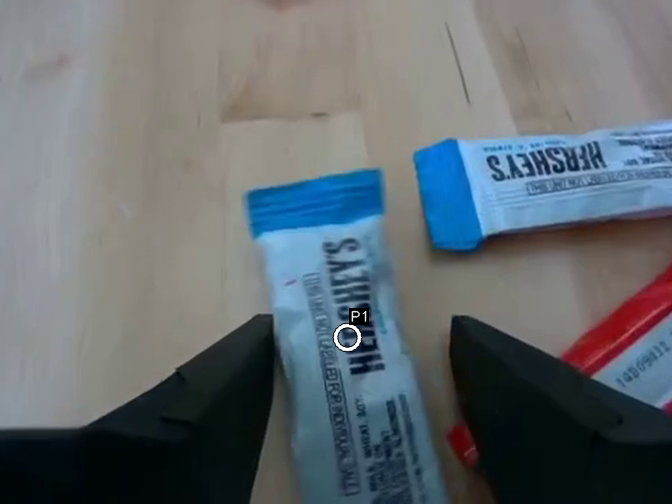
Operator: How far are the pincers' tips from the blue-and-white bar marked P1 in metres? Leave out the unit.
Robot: 0.014
